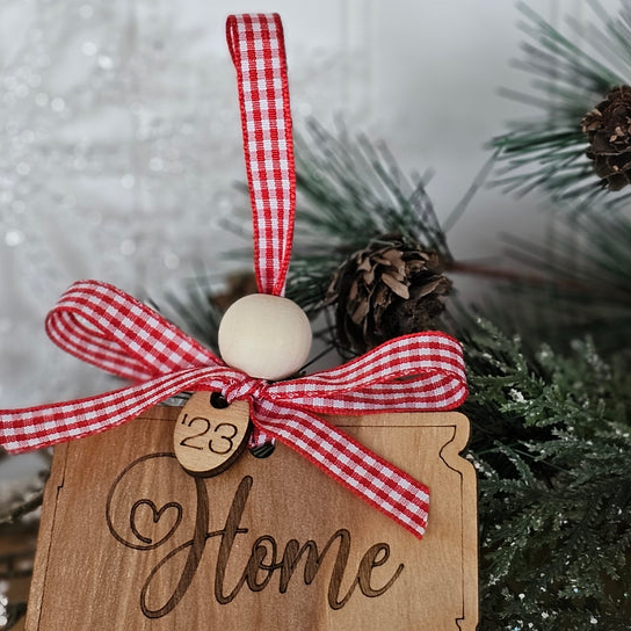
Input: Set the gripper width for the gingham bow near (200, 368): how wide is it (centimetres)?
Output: 10.5cm.
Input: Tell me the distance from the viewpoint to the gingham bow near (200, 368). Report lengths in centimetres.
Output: 38.0cm.
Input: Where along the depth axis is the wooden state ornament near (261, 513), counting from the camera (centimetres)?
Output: 37.1cm.
